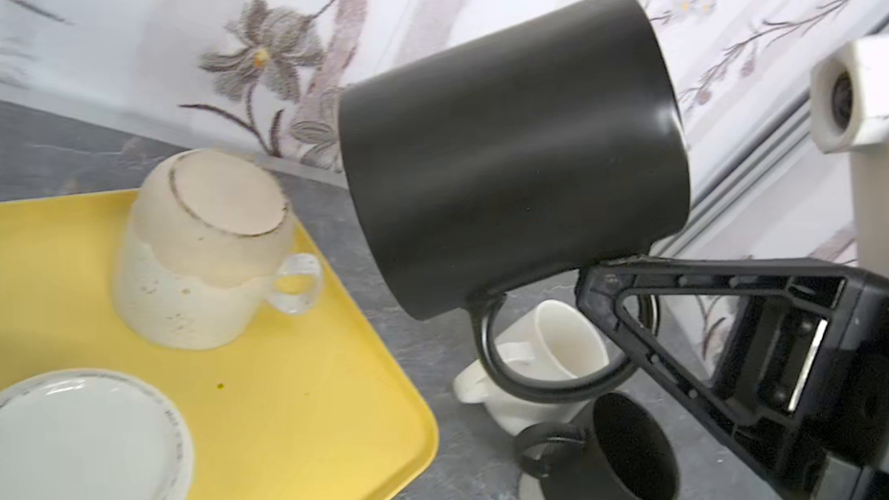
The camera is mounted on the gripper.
If the camera moved only as far as the white mug at (206, 259) is away, would it still fall short of the black mug at (511, 147)? Return JSON.
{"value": "no"}

Cropping in from just one edge, from which edge, top or bottom, would the white mug at (206, 259) survive longer than the black mug at (511, 147)? Return JSON.
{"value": "top"}

In pixel coordinates where y counts downward from the top row, which of the white mug at (206, 259) or the black mug at (511, 147) has the larger y value? Return JSON.
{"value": "the white mug"}

To reach the black mug at (511, 147) starting at the white mug at (206, 259), which would be the wrong way to move in the image, left or right? Return JSON.
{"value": "left"}

In the picture, if the black mug at (511, 147) slid a little to the left, would the sideways gap between the black mug at (511, 147) and the white mug at (206, 259) widen? Return JSON.
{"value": "no"}

